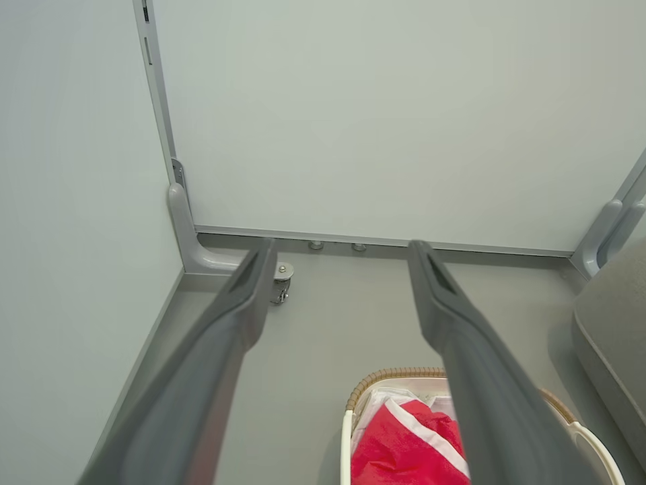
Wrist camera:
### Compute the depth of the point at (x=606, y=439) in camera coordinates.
~0.515 meters

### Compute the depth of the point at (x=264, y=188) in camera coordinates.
~0.681 meters

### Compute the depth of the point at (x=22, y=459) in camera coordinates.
~0.282 meters

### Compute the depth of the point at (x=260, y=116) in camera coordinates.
~0.588 meters

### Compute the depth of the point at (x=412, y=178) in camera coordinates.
~0.669 meters

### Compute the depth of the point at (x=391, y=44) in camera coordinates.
~0.515 meters

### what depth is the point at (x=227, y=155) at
~0.634 meters

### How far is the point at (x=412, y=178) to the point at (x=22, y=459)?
~0.680 meters

